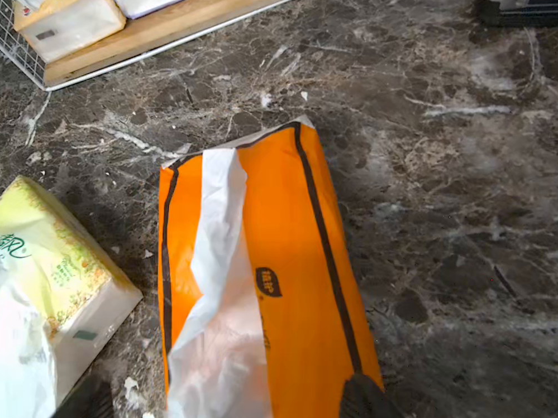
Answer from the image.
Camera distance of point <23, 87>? 360 millimeters
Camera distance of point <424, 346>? 225 millimeters
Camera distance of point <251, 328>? 155 millimeters
